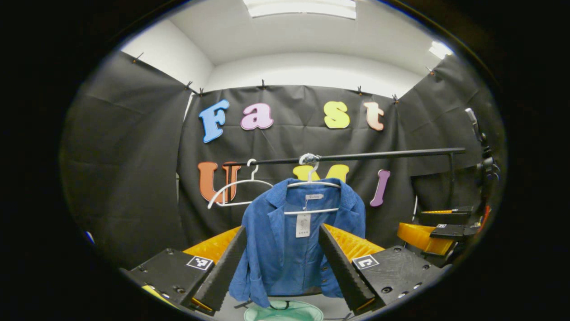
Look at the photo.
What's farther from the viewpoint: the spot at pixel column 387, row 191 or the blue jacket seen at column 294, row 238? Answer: The spot at pixel column 387, row 191
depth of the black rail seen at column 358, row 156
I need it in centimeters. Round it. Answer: Around 31 centimetres
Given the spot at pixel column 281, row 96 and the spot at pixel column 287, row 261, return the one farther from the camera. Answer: The spot at pixel column 281, row 96
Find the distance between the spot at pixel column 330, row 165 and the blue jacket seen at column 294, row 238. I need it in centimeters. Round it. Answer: Around 54 centimetres
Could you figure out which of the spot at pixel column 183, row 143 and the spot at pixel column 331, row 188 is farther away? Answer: The spot at pixel column 183, row 143
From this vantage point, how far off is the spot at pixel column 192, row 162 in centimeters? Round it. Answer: Around 81 centimetres
